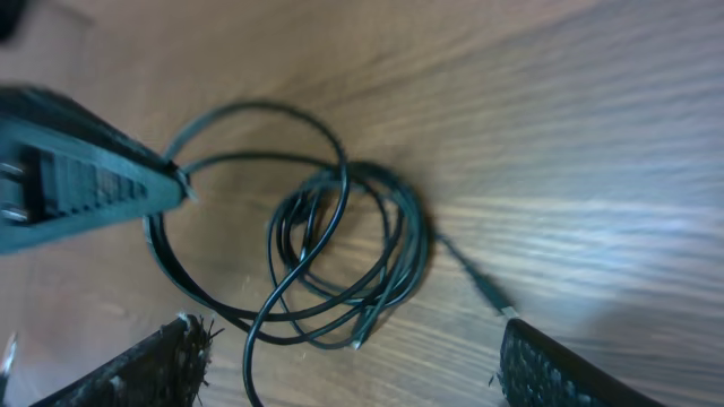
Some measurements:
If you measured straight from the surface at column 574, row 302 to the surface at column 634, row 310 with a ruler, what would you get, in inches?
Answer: ~1.0 in
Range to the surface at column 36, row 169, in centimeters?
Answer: About 15.2 cm.
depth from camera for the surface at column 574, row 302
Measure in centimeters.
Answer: It's roughly 19.6 cm from the lens.
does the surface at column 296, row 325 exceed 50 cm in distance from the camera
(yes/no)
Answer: No
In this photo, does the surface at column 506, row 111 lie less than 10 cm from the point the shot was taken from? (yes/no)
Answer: No
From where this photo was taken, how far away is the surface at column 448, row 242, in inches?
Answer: About 9.6 in from the camera.
